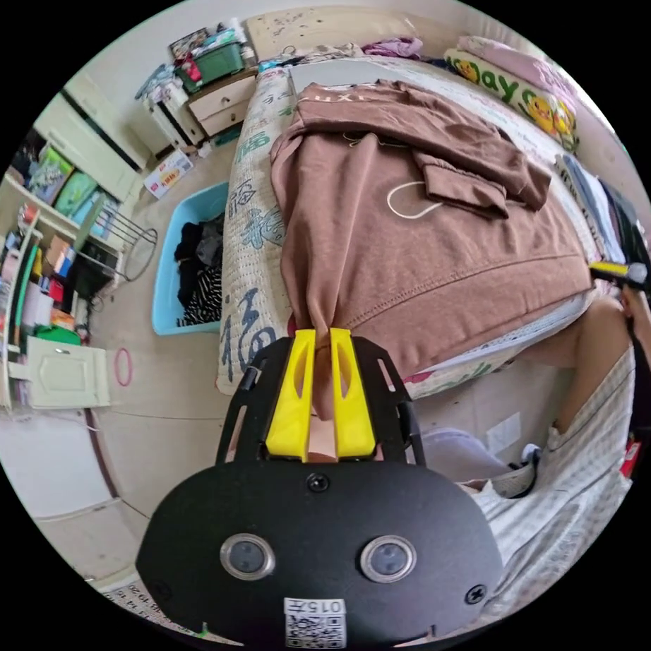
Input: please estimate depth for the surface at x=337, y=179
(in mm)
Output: 200 mm
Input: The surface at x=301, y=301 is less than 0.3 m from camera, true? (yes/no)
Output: yes
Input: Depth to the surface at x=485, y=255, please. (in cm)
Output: 16.9 cm
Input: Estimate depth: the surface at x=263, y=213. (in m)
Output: 0.232 m
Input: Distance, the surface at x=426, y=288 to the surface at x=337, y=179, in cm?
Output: 16.5 cm
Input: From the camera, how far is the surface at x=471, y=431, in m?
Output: 0.559 m
